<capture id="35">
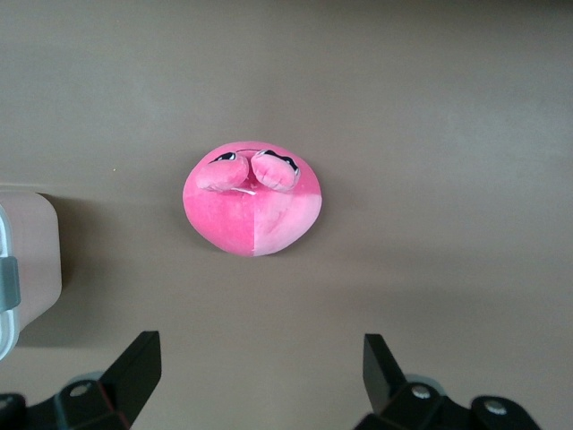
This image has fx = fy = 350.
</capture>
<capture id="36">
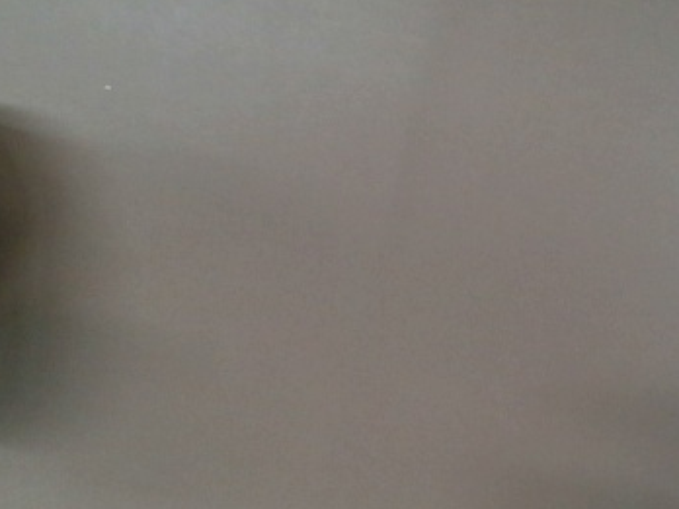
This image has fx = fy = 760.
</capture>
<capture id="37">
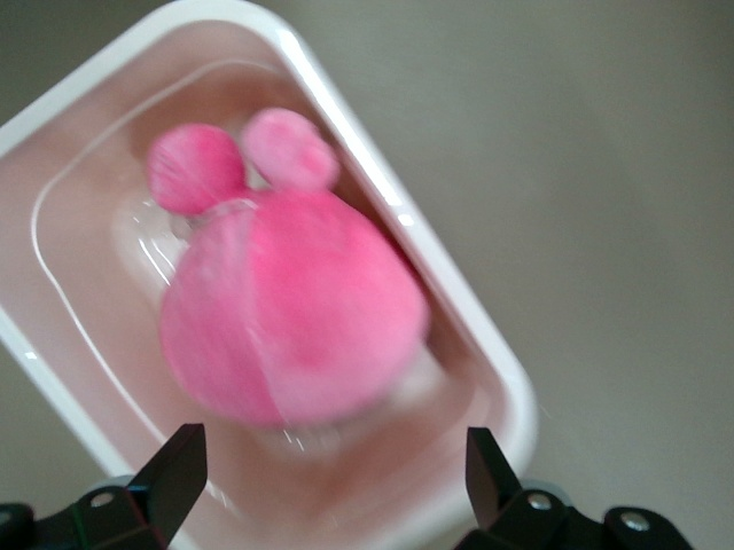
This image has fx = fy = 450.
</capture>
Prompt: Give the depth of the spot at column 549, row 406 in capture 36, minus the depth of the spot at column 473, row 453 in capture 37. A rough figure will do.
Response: 0.40 m.

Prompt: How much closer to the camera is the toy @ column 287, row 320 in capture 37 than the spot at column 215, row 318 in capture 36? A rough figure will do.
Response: 0.34 m.

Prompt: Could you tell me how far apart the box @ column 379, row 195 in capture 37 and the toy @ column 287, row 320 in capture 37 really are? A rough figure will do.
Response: 0.09 m.

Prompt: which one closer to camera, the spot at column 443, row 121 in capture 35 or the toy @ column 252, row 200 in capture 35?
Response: The toy @ column 252, row 200 in capture 35.

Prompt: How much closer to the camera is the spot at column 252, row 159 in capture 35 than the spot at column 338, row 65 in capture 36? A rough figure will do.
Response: 0.14 m.

